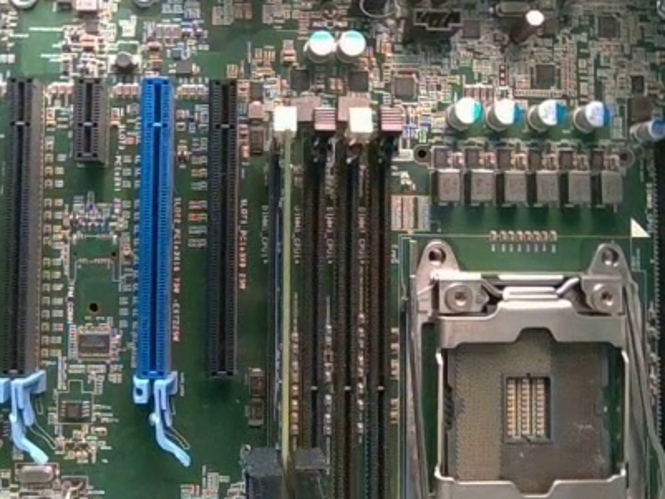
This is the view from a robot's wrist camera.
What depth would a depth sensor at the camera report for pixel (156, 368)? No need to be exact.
19 cm
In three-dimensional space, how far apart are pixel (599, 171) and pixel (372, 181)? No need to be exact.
7 cm
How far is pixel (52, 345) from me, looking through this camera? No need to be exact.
20 cm
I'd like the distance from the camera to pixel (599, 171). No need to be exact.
22 cm
